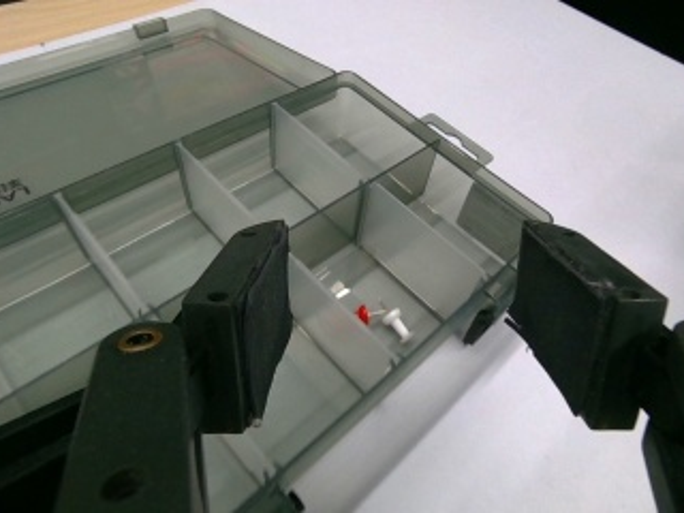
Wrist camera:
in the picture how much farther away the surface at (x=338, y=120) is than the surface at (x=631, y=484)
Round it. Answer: Approximately 9 cm
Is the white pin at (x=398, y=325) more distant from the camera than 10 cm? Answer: Yes
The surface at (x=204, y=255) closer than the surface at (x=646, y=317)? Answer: No
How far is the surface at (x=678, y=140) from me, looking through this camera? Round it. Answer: Approximately 31 cm
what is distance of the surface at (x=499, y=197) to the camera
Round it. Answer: Approximately 20 cm
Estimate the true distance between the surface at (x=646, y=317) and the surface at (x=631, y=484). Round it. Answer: Approximately 14 cm
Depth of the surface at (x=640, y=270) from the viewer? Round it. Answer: Approximately 23 cm
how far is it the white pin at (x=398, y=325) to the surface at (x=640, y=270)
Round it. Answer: Approximately 14 cm
